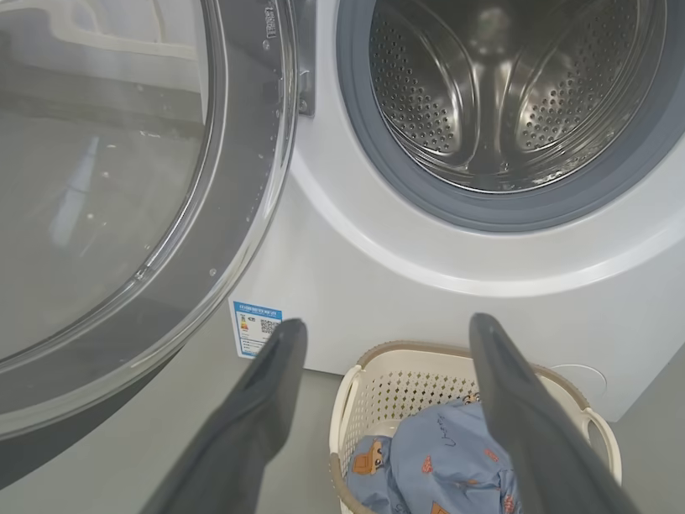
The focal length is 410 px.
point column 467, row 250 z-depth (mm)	460
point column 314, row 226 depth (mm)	461
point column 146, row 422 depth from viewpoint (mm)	553
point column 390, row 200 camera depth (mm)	440
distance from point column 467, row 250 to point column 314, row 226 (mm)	173
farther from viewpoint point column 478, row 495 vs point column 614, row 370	point column 614, row 370
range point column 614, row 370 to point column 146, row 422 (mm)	596
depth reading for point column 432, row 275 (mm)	479
